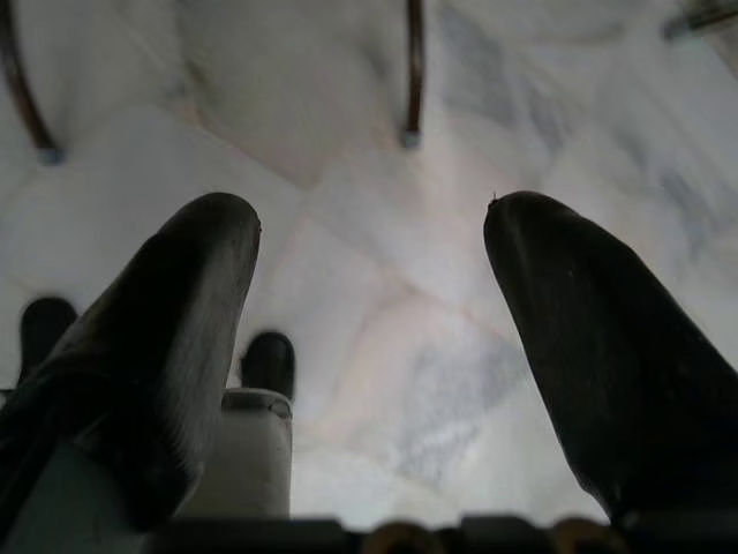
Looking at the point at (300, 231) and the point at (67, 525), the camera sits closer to the point at (67, 525).
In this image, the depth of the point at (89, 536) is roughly 6.2 centimeters.
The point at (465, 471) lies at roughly 68.1 centimeters from the camera.
